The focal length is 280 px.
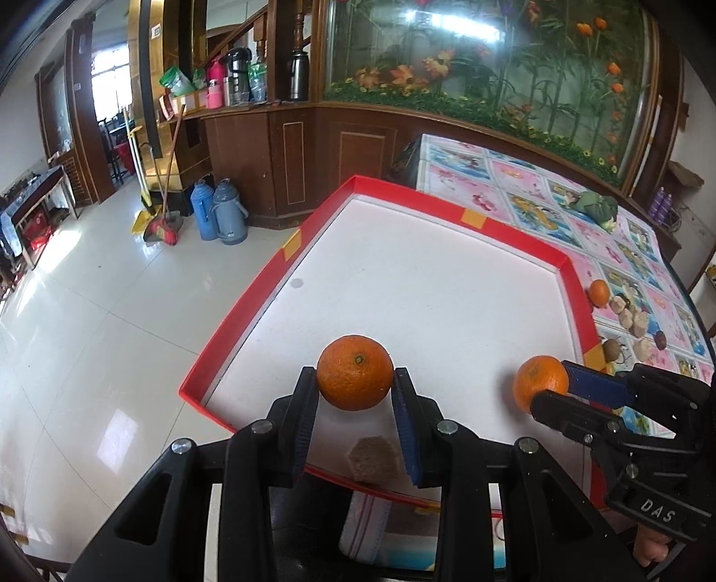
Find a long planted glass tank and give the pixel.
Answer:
(493, 68)

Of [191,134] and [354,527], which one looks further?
[191,134]

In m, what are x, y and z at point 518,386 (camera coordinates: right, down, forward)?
(0.093, 0.047, 0.132)

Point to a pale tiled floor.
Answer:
(90, 323)

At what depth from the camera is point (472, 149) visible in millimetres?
529

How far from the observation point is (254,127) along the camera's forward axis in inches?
43.38

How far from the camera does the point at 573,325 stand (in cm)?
20.2

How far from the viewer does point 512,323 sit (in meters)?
0.198

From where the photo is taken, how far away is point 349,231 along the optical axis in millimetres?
244

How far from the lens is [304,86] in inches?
43.26

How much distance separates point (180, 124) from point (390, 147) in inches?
51.61

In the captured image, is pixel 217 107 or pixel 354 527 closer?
pixel 354 527

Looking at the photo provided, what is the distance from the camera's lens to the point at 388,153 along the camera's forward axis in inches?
48.42

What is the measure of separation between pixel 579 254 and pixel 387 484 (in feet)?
1.325

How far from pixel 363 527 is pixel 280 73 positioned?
163.7 centimetres

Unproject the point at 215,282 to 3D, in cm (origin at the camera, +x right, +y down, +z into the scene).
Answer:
(-71.0, -10.5, 127.1)

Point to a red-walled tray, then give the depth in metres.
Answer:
(448, 204), 0.259 metres

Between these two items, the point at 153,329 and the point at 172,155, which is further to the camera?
the point at 172,155

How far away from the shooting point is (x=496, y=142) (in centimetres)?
102.0

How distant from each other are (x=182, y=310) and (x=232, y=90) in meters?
1.255
